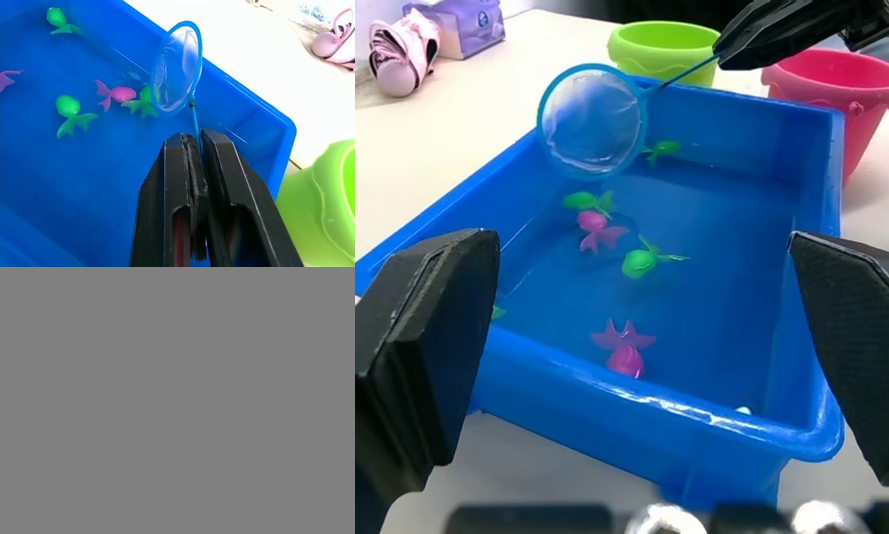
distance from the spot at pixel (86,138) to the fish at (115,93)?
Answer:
5.0 cm
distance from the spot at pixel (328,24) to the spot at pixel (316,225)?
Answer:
40.6 cm
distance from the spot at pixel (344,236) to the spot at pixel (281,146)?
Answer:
7.1 cm
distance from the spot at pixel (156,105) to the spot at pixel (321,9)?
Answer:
42.8 cm
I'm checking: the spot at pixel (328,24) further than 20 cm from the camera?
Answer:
Yes
